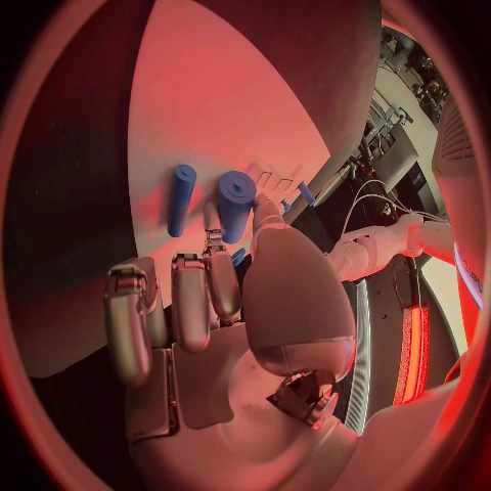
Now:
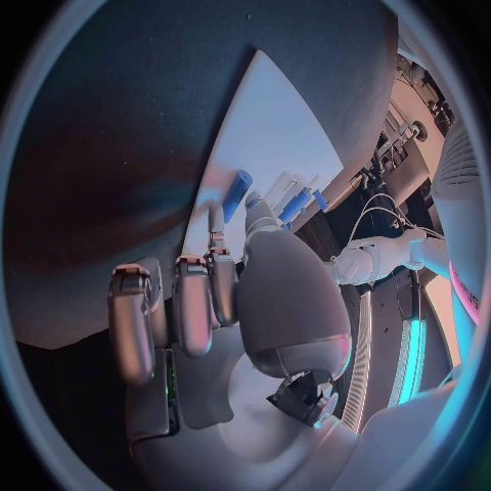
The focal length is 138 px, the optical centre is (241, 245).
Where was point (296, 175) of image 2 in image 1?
[271, 165]
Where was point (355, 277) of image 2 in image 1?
[350, 273]
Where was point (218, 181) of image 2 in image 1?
[154, 185]
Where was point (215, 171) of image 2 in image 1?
[145, 172]
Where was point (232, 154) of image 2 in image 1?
[163, 145]
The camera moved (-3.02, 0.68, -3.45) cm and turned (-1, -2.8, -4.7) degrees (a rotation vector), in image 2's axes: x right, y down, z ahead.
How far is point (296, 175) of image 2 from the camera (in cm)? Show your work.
Match in image 1: (271, 165)
Lens distortion: too large to triangulate
Depth ~ 18.2 cm
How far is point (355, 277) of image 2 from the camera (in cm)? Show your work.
Match in image 1: (350, 273)
Lens distortion: too large to triangulate
Depth ~ 31.2 cm
